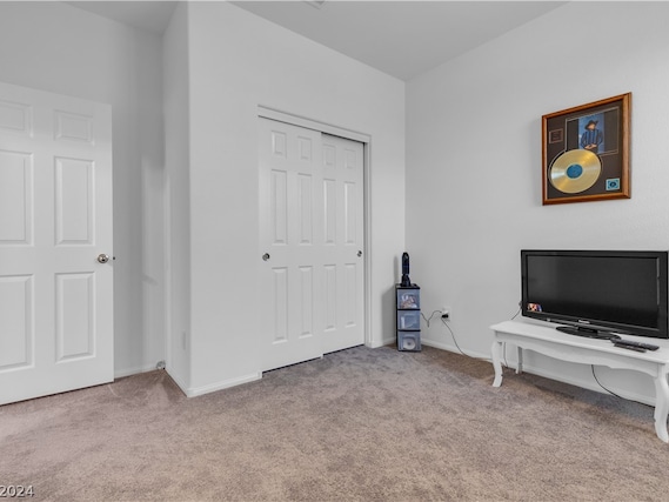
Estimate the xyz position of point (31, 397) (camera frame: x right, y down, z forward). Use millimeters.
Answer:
(-1943, 943, 2238)

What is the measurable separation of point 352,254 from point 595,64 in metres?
2.32

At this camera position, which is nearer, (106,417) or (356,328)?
(106,417)

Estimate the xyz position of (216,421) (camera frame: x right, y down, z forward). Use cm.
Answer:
(-67, 97, 197)

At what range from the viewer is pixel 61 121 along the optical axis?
2.33 meters

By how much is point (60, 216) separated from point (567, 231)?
353 cm

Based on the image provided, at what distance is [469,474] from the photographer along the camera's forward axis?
1.51 m

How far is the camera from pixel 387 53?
3.15 meters

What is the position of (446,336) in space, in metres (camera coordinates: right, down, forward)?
(1.07, 0.82, 3.31)

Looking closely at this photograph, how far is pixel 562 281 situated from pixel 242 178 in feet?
7.74

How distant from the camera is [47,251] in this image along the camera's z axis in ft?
7.53

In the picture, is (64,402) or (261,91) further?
(261,91)

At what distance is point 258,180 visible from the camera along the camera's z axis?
2617 mm

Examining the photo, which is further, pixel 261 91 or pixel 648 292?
pixel 261 91

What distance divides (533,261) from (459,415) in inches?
49.1

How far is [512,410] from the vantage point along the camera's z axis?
2.08 m

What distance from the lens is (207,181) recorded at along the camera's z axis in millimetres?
2367

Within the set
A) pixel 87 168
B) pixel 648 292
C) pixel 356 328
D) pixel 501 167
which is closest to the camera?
pixel 648 292

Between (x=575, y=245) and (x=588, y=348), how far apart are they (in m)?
0.81

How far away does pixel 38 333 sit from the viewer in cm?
226

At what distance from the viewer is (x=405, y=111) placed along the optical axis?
3.68m

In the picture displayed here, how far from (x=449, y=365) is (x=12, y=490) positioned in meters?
2.69

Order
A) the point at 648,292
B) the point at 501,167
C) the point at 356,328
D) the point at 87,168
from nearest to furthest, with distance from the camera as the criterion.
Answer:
the point at 648,292 < the point at 87,168 < the point at 501,167 < the point at 356,328
